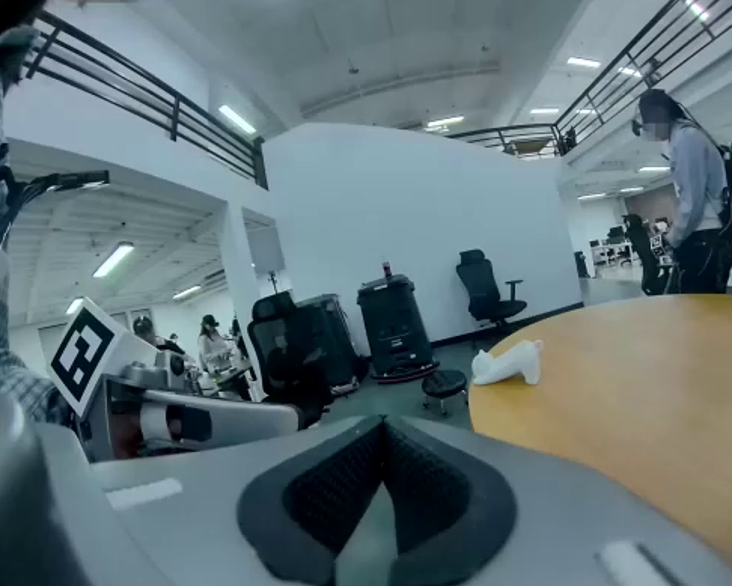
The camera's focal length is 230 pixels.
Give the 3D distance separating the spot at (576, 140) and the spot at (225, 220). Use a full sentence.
The distance of the spot at (576, 140) from the spot at (225, 220) is about 576 cm.

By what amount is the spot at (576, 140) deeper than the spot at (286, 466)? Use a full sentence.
From the viewpoint, the spot at (576, 140) is farther than the spot at (286, 466) by approximately 273 cm.

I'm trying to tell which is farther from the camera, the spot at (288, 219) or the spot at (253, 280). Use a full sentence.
Comparing the spot at (288, 219) with the spot at (253, 280), the object at greater depth is the spot at (288, 219).

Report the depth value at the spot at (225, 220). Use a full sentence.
The spot at (225, 220) has a depth from the camera of 223 cm.

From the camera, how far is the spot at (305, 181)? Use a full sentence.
From the look of it, the spot at (305, 181) is 281 cm from the camera.

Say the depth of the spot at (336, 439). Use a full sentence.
Measured from the camera, the spot at (336, 439) is 8 cm away.

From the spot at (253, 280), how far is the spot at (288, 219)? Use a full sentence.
The estimated distance from the spot at (288, 219) to the spot at (253, 280) is 102 cm.

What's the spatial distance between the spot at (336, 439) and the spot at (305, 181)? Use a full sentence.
The spot at (336, 439) and the spot at (305, 181) are 322 cm apart.

